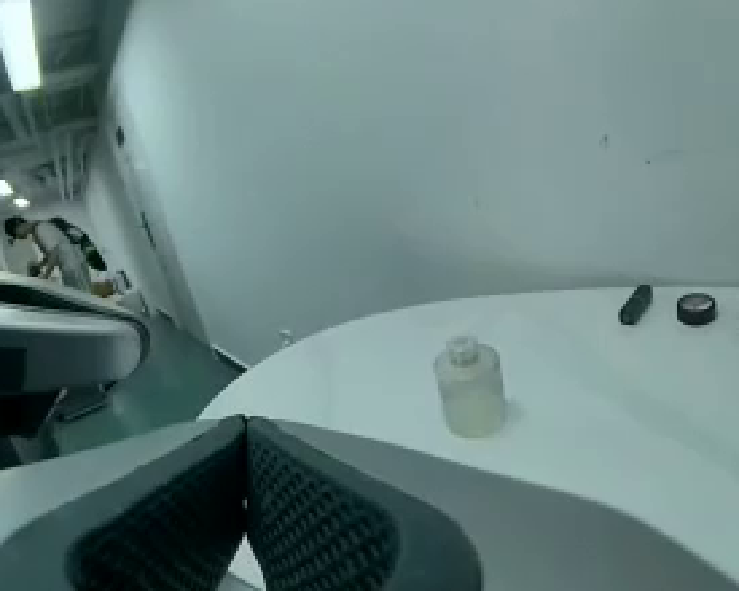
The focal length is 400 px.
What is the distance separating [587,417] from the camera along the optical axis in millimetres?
416

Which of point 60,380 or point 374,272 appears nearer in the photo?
point 60,380

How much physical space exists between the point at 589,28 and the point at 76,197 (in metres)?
4.980

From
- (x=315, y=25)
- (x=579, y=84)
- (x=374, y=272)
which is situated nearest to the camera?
(x=579, y=84)

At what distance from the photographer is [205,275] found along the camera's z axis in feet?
7.232

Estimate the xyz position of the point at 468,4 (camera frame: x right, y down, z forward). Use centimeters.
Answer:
(18.6, -45.8, 57.1)

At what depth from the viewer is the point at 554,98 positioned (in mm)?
567

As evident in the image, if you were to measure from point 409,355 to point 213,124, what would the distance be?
122.7 cm

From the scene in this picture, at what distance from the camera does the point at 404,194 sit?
87.7 centimetres

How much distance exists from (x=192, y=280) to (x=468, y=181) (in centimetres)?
219.2

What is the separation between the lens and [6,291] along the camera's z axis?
15.7 centimetres

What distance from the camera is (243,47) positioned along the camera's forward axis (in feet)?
3.385

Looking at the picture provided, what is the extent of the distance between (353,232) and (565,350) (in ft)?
2.141

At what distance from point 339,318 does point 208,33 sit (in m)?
1.072

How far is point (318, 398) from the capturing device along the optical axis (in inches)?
22.72

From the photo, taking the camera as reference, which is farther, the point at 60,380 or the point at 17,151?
the point at 17,151

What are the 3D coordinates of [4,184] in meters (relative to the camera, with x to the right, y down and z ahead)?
(-3.685, -1.057, 2.938)

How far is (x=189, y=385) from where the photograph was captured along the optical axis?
2.391 m

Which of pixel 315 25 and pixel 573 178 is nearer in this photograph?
pixel 573 178

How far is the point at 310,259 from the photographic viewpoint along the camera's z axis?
1.283 metres

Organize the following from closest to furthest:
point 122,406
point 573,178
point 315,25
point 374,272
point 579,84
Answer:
1. point 579,84
2. point 573,178
3. point 315,25
4. point 374,272
5. point 122,406

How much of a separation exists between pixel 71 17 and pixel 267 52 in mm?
2070

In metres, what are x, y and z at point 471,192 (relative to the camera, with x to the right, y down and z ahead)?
(0.194, -0.187, 0.755)
